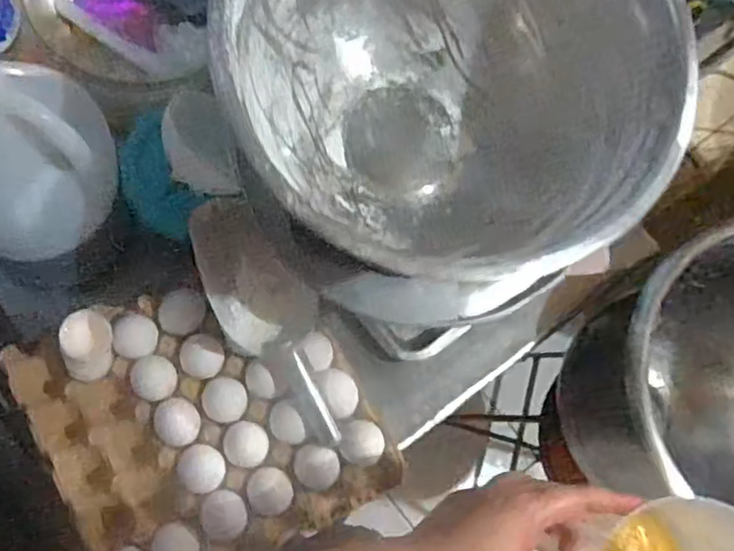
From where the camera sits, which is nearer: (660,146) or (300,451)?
(660,146)

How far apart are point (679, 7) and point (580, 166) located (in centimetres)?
11.3

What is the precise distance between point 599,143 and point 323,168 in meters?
0.205

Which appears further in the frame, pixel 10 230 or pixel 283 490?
pixel 283 490

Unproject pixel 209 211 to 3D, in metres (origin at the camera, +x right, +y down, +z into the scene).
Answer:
(-0.141, -0.056, 0.564)

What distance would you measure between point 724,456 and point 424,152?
67.5 centimetres

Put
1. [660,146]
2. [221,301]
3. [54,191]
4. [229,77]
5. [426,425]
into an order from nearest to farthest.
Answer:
1. [229,77]
2. [660,146]
3. [54,191]
4. [221,301]
5. [426,425]

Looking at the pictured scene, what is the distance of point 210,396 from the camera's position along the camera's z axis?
0.602 meters

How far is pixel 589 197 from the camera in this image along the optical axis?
1.569 ft

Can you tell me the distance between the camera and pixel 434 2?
56.5 centimetres

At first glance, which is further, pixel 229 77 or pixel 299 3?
pixel 299 3

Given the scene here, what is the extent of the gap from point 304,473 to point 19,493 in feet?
2.067

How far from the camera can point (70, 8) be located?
2.161 feet

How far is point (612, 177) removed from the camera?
0.477 meters

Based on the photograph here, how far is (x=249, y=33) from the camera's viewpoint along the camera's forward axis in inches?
18.07

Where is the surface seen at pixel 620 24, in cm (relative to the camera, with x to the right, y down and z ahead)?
(17.4, -17.5, 50.5)

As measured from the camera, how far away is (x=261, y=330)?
23.80 inches

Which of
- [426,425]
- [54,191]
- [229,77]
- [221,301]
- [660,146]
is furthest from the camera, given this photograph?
[426,425]

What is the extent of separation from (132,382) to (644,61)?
48.6 centimetres

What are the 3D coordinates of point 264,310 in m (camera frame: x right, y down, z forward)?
(-0.100, 0.034, 0.618)

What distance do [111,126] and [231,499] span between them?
36.4cm

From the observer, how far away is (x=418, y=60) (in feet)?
1.926

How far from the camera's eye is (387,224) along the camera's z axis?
21.25 inches
